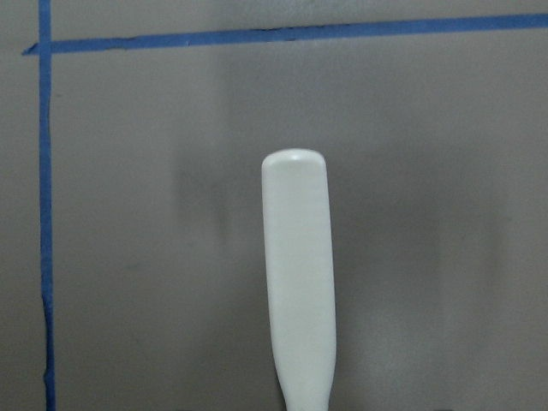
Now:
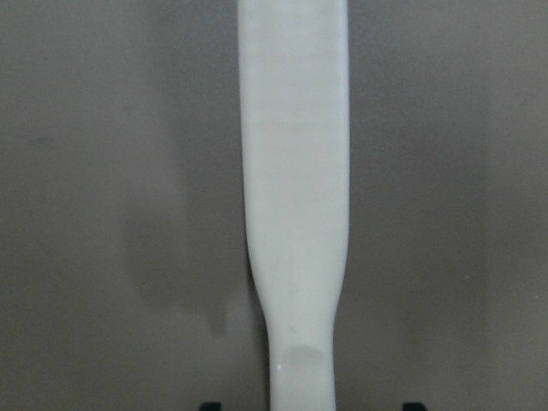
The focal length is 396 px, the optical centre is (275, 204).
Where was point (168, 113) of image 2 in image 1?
[217, 247]
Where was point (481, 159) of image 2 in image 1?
[436, 273]
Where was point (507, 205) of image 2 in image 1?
[457, 305]
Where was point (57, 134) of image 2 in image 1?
[144, 263]
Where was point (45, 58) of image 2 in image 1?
[136, 214]
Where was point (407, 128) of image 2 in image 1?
[381, 253]
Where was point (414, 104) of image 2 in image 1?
[386, 236]
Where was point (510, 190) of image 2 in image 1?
[459, 294]
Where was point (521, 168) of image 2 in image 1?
[465, 278]
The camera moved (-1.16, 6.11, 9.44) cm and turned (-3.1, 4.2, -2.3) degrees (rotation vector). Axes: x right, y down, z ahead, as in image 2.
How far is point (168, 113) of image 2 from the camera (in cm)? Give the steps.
Same point in image 1: (217, 247)
Lens distortion: small
With the camera's turn undone = (217, 247) rotated by (3.1, -4.2, 2.3) degrees = (186, 223)
Disparity in y = 223 − 113 = 110 px
Pixels from centre = 223 − 204 = 19 px
Depth = (focal length × move down − pixels from centre × move ahead) / disparity = (396 × 6.11 − 19 × 9.44) / 110 = (2419.56 − 179.36) / 110 = 2240.2 / 110 = 20.4 cm
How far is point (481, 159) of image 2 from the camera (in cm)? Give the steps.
Same point in image 1: (436, 273)
Lens distortion: small
With the camera's turn undone = (436, 273) rotated by (3.1, -4.2, 2.3) degrees = (400, 255)
Disparity in y = 255 − 159 = 96 px
Pixels from centre = 255 − 204 = 51 px
Depth = (focal length × move down − pixels from centre × move ahead) / disparity = (396 × 6.11 − 51 × 9.44) / 96 = (2419.56 − 481.44) / 96 = 1938.12 / 96 = 20.2 cm
